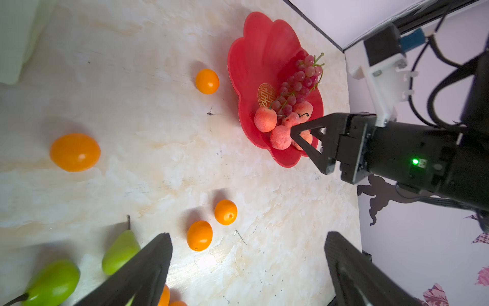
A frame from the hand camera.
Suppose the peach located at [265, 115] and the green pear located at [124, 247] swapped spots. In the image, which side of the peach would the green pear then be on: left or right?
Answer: Right
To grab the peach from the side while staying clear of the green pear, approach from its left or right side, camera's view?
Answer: Right
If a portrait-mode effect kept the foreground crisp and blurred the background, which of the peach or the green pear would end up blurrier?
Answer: The peach
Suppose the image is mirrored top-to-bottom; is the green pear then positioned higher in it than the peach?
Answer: Yes
